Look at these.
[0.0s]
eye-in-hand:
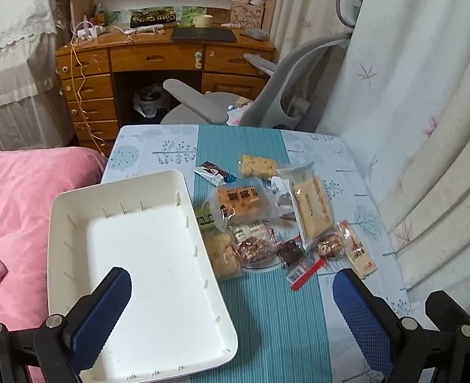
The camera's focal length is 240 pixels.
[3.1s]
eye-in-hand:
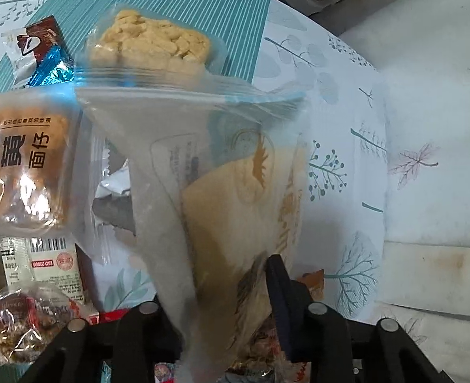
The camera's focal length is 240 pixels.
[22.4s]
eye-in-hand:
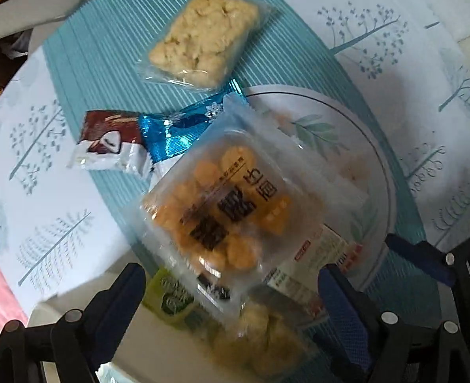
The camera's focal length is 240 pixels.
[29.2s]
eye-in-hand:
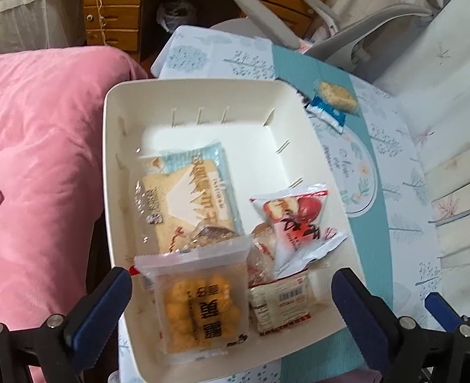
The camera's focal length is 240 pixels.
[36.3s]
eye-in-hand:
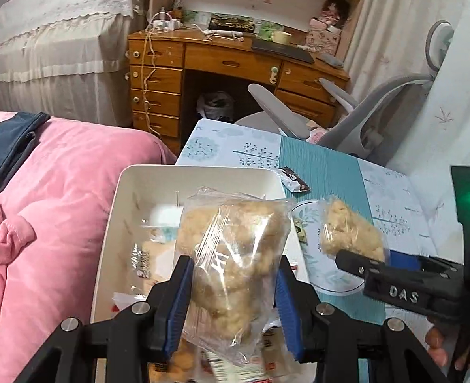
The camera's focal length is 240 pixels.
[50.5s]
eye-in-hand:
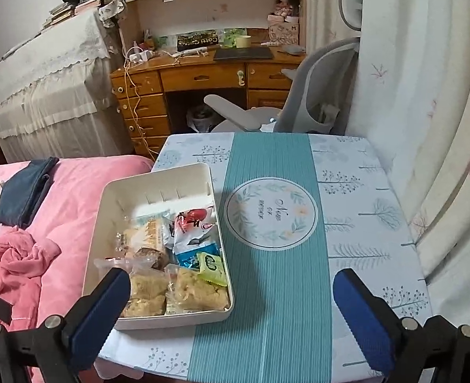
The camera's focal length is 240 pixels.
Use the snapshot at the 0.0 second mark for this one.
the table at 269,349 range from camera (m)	0.324
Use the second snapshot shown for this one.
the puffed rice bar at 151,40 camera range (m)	0.141
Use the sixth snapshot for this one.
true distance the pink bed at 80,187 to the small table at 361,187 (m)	0.962
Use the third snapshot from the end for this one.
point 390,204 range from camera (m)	0.420
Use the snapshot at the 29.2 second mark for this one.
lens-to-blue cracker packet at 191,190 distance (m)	0.282
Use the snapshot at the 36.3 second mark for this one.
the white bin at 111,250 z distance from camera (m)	0.277
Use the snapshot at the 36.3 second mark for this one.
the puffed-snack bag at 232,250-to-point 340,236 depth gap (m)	0.105
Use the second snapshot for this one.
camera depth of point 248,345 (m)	0.143
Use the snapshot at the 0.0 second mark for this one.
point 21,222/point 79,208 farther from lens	point 21,222
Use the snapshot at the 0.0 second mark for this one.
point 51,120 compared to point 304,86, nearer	point 304,86
